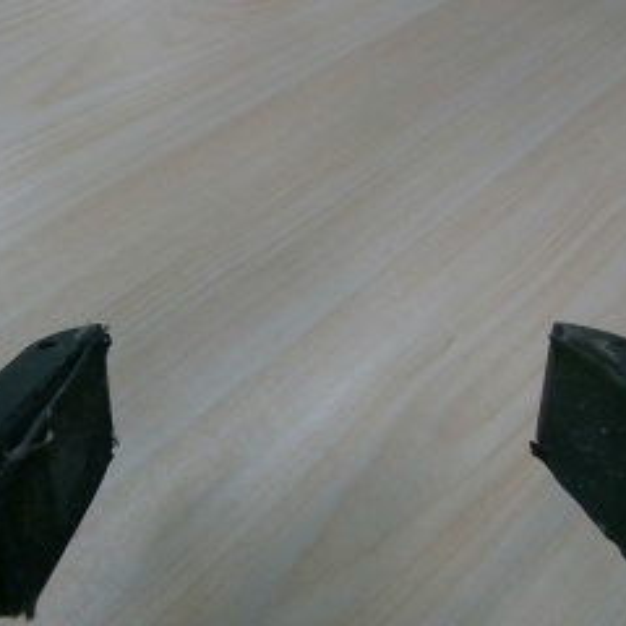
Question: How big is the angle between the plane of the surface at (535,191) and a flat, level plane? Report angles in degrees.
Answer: 0

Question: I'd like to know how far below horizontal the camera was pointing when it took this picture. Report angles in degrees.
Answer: 56

